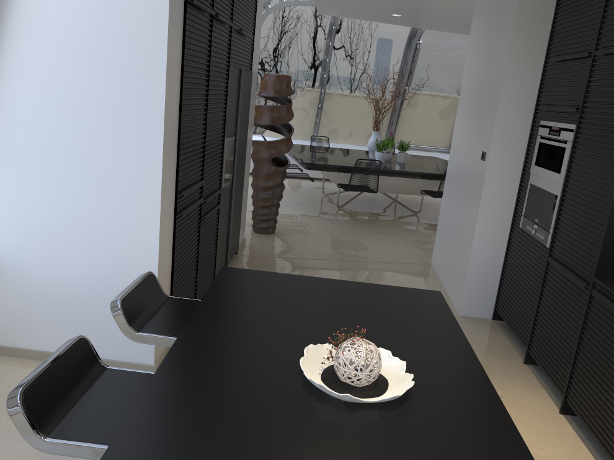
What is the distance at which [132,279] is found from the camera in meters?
3.06

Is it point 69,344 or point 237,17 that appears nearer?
point 69,344

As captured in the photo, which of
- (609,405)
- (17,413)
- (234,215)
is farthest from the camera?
(234,215)

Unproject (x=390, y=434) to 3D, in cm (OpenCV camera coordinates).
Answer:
(21, 52, 139)

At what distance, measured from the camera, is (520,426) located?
10.0 ft

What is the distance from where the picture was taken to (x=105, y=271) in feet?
10.0

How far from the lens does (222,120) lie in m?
4.23

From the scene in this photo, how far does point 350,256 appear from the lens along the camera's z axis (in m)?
5.95

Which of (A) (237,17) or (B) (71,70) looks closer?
(B) (71,70)

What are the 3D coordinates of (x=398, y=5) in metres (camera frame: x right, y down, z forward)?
(1.20, -2.96, 7.24)

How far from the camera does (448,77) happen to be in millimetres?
10971

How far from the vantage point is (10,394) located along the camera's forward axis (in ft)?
4.63

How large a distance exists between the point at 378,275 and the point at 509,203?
154cm

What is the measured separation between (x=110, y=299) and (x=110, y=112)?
1.03 meters

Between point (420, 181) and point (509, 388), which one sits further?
point (420, 181)

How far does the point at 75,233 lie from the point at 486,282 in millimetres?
3159

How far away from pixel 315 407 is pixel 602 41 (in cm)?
294

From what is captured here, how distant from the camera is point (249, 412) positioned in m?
1.42

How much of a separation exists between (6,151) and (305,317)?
6.44 ft

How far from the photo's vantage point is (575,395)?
10.1ft

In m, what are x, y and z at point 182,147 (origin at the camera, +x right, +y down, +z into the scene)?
(-0.72, -0.48, 3.18)

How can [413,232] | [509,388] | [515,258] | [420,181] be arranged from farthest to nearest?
1. [420,181]
2. [413,232]
3. [515,258]
4. [509,388]

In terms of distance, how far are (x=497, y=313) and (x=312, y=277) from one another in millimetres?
2622
